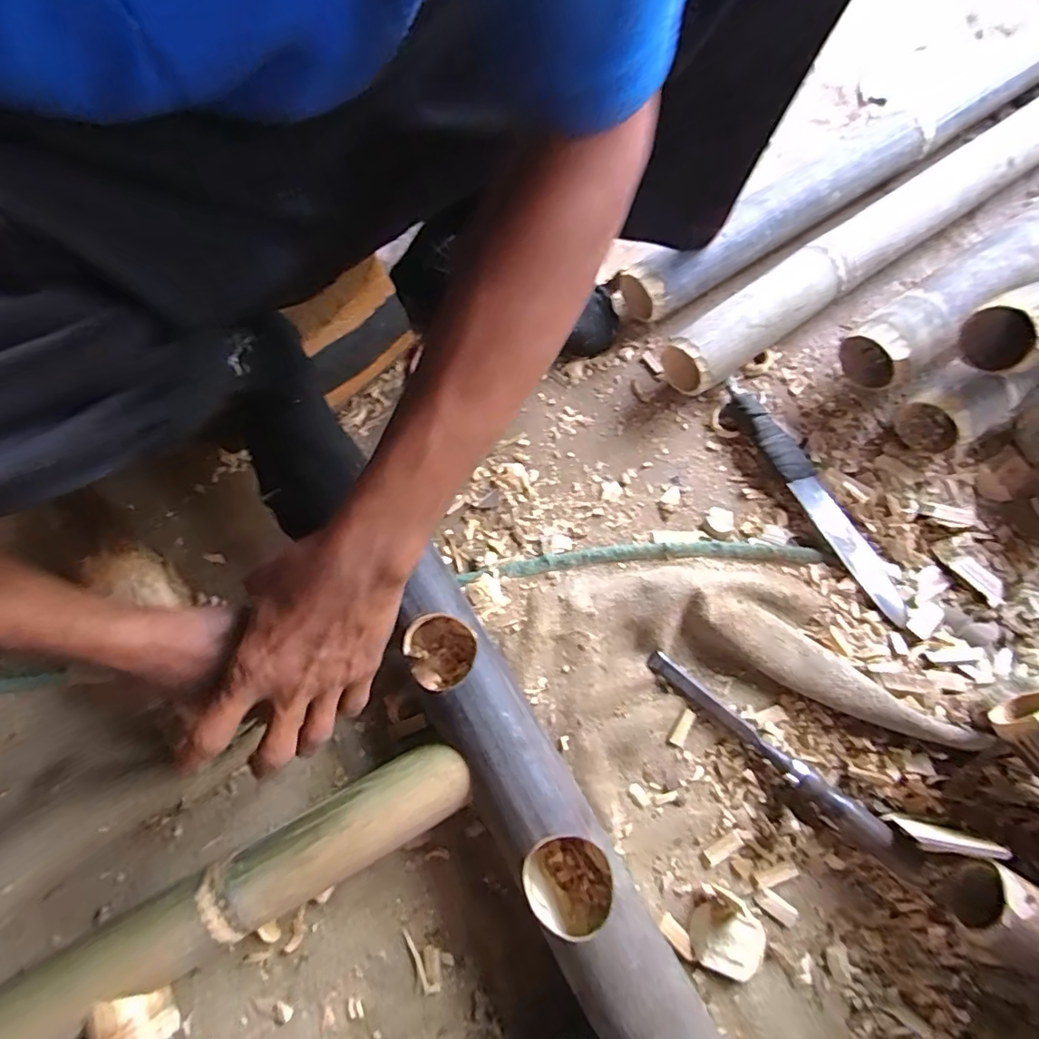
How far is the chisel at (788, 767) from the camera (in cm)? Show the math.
Edge pixels: (647, 667), (919, 872)
Actual span ≈ 28.5 cm
Span in pixels = √((919 - 647)² + (872 - 667)²) = 341 px
Focal length ≈ 530 px
Depth = focal length · actual span / span in pixels = 530 · 28.5 / 341 = 44.3 cm
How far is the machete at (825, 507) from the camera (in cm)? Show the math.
Edge pixels: (726, 387), (908, 613)
Actual span ≈ 28.2 cm
Span in pixels = √((908 - 726)² + (613 - 387)²) = 290 px
Depth = focal length · actual span / span in pixels = 530 · 28.2 / 290 = 51.5 cm
